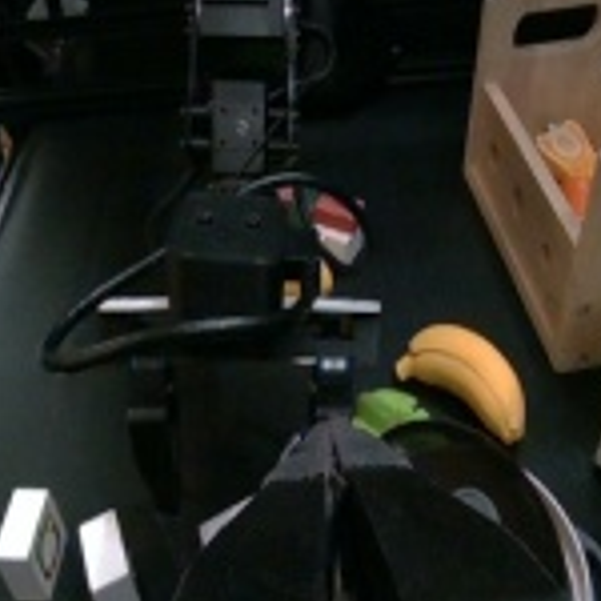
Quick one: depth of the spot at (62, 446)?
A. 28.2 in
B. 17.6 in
B
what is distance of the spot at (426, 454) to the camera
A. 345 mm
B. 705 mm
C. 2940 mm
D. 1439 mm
A
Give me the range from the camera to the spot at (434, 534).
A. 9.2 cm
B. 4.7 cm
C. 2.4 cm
A
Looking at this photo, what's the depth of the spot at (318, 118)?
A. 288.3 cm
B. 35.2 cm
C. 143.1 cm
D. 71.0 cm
D
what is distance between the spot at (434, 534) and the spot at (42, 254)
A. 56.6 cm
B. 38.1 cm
A
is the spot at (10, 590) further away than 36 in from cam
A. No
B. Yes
A
